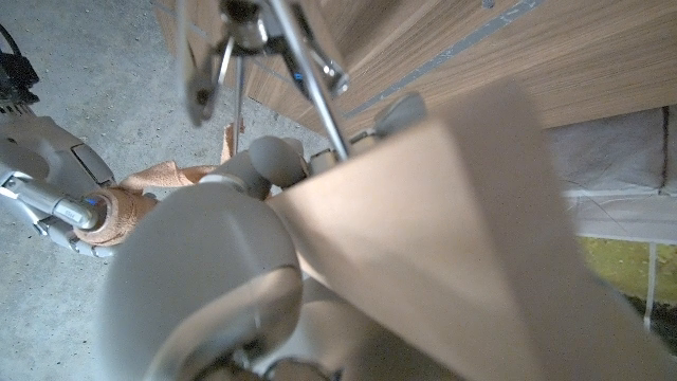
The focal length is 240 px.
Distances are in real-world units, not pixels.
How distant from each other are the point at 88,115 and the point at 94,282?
0.402 metres

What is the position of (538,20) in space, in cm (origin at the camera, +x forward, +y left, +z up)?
(28.5, -24.9, 19.6)

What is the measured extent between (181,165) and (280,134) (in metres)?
0.322

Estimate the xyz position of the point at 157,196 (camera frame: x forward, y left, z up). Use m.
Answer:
(0.688, 0.514, 0.001)

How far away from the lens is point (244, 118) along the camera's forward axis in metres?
0.791

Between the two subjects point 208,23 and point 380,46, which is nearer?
point 380,46

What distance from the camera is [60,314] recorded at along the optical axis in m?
0.591

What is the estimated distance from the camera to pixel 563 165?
428 millimetres

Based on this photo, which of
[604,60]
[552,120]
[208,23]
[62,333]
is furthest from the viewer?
[62,333]

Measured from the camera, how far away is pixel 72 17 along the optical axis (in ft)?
1.999

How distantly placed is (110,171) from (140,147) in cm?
45.0

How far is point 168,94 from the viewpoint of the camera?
27.79 inches

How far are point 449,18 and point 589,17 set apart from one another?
0.481 feet

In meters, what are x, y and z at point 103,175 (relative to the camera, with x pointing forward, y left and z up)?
(0.303, 0.296, 0.025)

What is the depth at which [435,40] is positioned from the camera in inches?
14.08

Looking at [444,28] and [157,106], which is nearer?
[444,28]

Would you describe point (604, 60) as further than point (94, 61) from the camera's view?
No

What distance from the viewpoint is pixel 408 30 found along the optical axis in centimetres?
35.5

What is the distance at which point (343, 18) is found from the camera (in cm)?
37.2

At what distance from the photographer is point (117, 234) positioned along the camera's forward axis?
0.242 metres

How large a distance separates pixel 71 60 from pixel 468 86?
0.944 m

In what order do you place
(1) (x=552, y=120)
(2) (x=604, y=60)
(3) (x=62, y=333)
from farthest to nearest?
(3) (x=62, y=333) > (1) (x=552, y=120) > (2) (x=604, y=60)

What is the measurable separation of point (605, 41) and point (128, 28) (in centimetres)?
101.7
